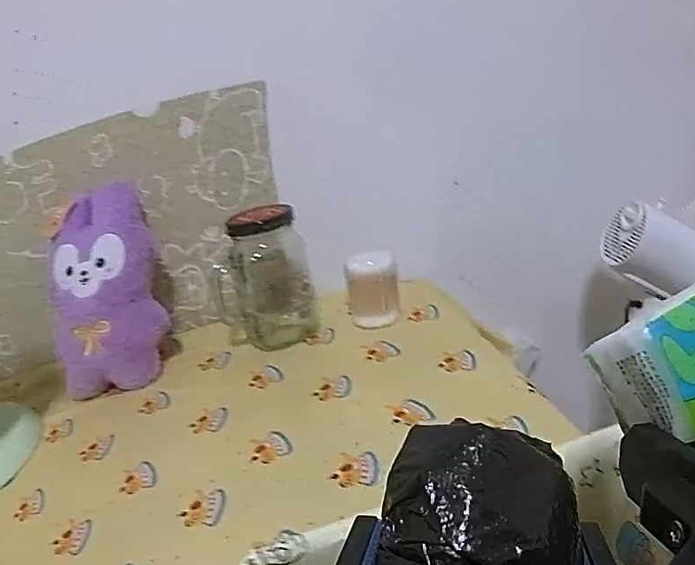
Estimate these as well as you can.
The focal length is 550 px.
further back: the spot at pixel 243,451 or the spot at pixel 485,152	spot at pixel 485,152
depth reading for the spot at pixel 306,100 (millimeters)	624
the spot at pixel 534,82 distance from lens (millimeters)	670
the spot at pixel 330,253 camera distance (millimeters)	689
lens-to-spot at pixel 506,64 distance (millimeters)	654
